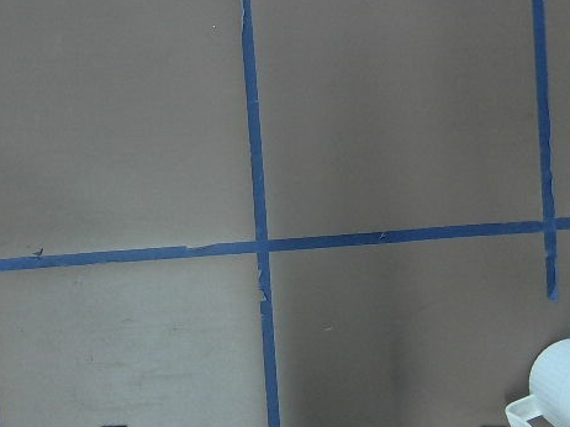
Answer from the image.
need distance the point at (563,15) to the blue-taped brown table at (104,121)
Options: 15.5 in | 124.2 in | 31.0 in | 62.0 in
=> 15.5 in
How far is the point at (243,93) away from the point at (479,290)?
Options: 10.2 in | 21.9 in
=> 10.2 in
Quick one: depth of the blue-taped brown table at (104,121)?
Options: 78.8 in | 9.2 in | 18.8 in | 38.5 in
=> 18.8 in
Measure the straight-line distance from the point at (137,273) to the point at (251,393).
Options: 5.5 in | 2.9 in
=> 5.5 in
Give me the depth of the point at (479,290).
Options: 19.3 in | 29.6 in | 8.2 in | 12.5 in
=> 19.3 in
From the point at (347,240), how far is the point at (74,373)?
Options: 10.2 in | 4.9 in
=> 10.2 in
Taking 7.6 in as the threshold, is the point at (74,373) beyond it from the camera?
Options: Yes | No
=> Yes
